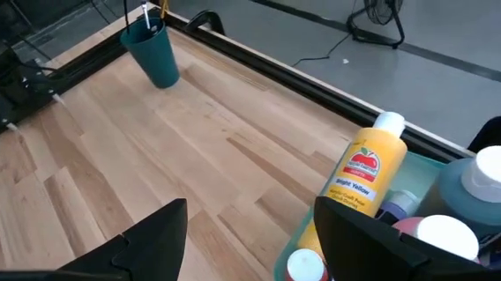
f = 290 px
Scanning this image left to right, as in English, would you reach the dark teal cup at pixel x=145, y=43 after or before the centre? before
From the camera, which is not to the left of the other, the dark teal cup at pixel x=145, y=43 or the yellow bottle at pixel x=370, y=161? the yellow bottle
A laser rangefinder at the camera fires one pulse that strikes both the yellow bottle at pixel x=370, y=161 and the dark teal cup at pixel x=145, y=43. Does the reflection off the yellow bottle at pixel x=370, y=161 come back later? no
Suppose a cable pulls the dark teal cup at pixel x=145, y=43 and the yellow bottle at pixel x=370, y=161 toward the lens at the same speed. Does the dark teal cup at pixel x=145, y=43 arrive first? no
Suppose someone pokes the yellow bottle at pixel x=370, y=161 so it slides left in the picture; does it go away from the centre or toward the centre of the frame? toward the centre
